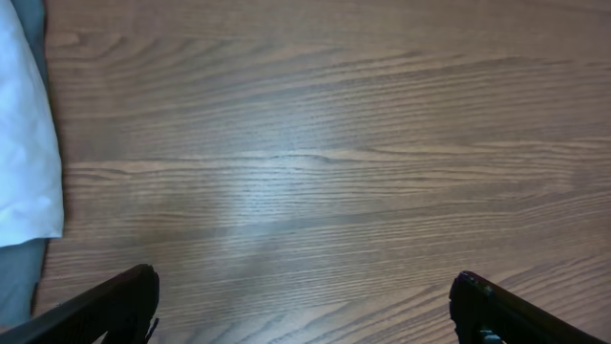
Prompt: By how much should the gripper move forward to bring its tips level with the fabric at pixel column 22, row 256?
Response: 115 millimeters

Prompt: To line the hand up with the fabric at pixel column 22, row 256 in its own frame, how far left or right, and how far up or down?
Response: left by 221 millimeters, down by 92 millimeters

